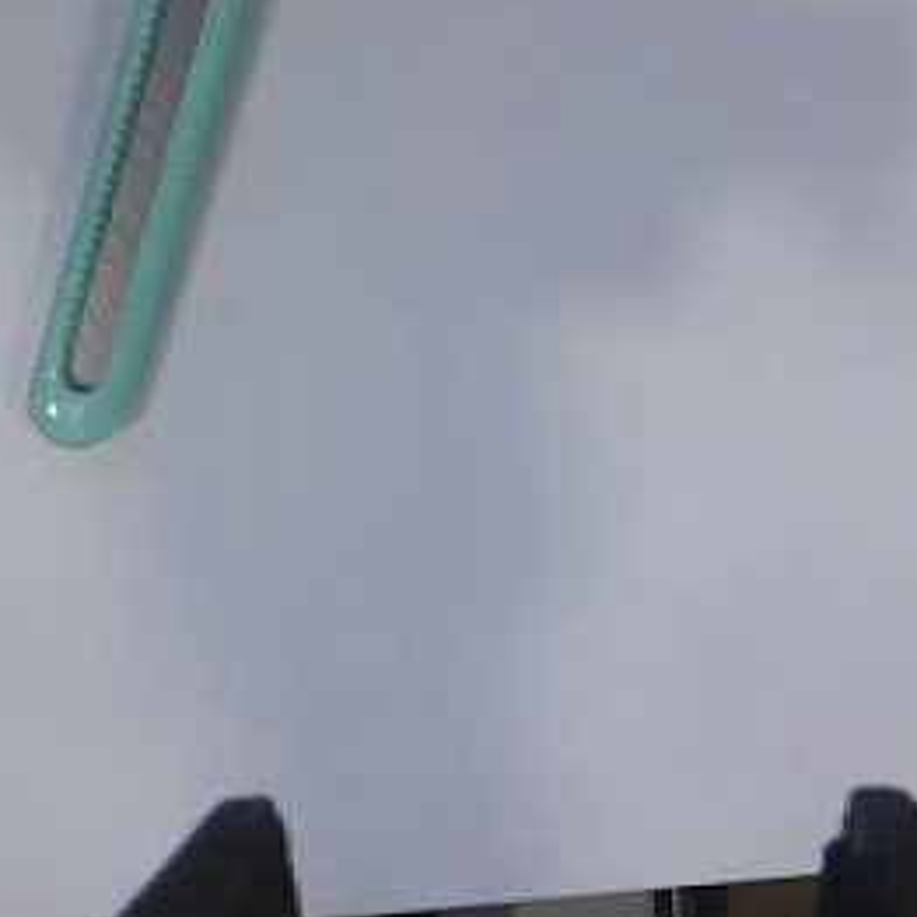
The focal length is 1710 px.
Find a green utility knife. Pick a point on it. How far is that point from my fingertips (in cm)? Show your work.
Where the fingertips would meet: at (551, 843), depth ≈ 12.1 cm
Green utility knife: at (152, 173), depth ≈ 26.9 cm
Forward = object depth - fingertip depth = 26.9 - 12.1 = 14.8 cm
Right of the fingertips ≈ -6.4 cm
Down from the fingertips ≈ -7.4 cm
Distance = √(forward² + right² + down²) = √(14.8² + (-6.4)² + (-7.4)²) = 17.7 cm
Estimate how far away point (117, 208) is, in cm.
27.1
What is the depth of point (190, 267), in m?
0.279
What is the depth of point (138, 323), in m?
0.275
